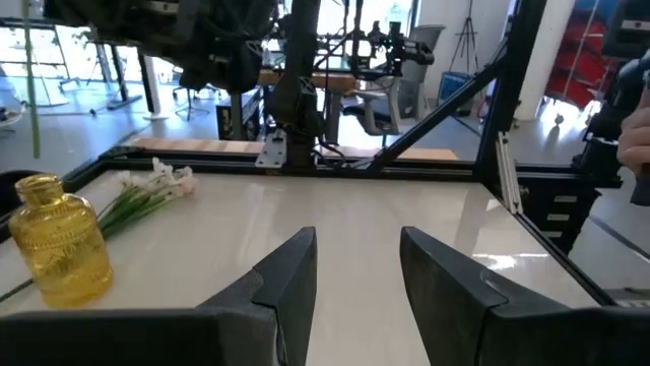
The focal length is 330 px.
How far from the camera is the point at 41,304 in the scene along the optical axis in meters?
0.332

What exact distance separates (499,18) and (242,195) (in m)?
4.376

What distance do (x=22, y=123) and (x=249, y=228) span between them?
13.079 feet

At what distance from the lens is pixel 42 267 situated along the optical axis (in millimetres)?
306

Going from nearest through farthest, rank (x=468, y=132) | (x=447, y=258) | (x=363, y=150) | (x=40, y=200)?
(x=447, y=258) → (x=40, y=200) → (x=363, y=150) → (x=468, y=132)

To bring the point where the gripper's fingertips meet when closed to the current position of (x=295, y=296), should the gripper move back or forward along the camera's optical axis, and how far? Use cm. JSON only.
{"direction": "back", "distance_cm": 3.8}

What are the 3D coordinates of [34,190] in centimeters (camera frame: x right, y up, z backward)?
(-26.4, -0.4, -29.2)

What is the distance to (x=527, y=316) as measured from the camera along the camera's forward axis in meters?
0.049

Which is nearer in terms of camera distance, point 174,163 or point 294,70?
point 294,70

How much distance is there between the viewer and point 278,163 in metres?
0.642

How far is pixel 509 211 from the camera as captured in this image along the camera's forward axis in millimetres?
563

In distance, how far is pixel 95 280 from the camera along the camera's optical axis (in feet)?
1.111

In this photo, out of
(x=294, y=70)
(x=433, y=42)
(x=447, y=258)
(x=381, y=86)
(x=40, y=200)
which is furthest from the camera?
(x=381, y=86)

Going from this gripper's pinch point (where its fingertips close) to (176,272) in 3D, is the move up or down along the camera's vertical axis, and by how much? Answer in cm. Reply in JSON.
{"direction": "down", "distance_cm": 8.3}

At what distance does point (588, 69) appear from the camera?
3.853 metres

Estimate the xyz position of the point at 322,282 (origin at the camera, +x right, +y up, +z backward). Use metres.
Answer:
(-0.007, -0.113, -0.387)

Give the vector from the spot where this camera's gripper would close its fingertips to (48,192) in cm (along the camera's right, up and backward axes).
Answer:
(-26.7, 1.3, -18.9)

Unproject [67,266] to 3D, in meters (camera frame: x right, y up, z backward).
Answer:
(-0.253, -0.078, -0.315)

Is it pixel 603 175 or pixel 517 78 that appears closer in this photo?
pixel 517 78

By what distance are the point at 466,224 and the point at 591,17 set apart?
184.77 inches

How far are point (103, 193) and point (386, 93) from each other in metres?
2.009

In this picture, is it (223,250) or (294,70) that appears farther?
(294,70)

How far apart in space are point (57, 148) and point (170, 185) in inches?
114.74

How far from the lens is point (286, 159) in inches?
25.24

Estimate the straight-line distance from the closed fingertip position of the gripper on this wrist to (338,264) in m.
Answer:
0.318

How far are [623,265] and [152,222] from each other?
2.463 metres

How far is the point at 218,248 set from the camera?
0.430 meters
